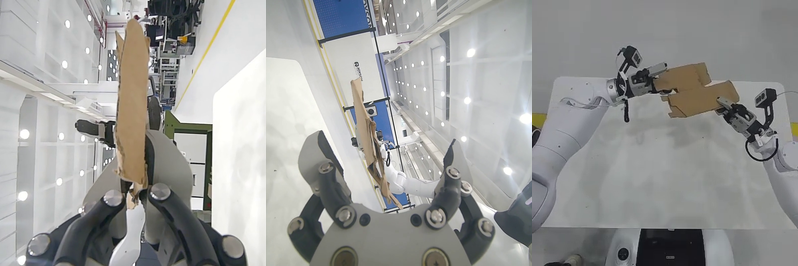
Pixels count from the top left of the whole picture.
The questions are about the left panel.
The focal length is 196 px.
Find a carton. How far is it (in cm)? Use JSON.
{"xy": [131, 99], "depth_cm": 10.2}
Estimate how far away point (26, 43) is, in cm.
422.6
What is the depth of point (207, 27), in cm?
290.2
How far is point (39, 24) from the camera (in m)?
4.503
